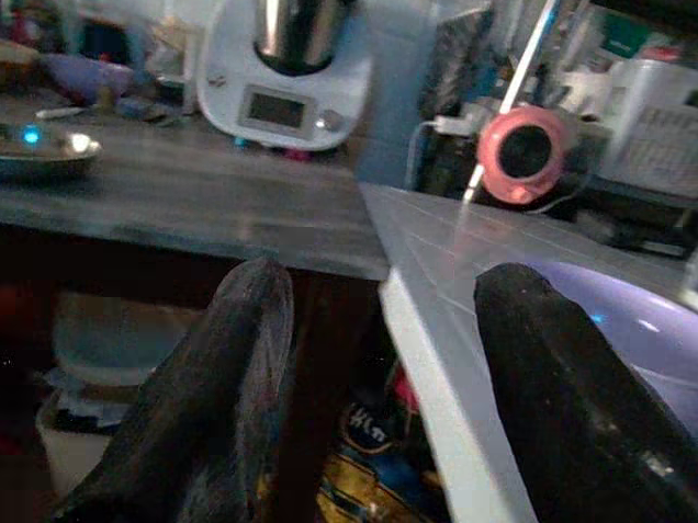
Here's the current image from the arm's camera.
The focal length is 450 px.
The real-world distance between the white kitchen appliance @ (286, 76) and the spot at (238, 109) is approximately 97 millimetres.
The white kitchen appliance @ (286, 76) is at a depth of 724 millimetres.
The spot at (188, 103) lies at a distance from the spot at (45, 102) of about 238 millimetres.
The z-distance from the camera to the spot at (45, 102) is 687 millimetres.
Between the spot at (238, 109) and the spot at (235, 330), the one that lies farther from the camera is the spot at (238, 109).
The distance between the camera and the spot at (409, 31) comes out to 942 millimetres.
